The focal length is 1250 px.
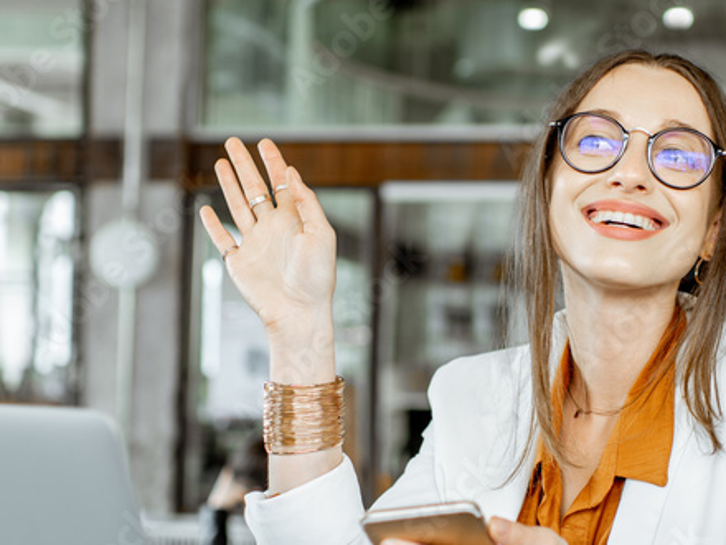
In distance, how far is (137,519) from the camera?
99 centimetres

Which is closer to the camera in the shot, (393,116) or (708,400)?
(708,400)

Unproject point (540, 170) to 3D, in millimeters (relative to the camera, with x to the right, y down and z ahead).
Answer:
(288, -164, 2010)

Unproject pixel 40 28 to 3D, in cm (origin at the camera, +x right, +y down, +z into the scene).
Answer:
(-184, -139, 747)

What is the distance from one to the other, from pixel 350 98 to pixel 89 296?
72.5 inches

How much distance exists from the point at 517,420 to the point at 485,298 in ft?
21.9

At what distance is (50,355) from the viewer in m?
7.22

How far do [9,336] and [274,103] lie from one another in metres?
1.99

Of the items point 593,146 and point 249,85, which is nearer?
point 593,146

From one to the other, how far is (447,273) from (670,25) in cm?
212

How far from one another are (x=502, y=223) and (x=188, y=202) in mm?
2110

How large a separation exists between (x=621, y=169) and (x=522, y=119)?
5258 millimetres

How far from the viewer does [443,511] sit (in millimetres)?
1079

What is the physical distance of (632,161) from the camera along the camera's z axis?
5.91 feet

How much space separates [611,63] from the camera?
190cm

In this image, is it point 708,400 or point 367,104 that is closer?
point 708,400

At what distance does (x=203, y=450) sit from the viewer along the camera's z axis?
281 inches

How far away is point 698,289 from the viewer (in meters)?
1.89

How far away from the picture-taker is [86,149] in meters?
7.23

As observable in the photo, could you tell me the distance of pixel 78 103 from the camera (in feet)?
24.1

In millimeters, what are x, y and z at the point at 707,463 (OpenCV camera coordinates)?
(480, 266, 1695)
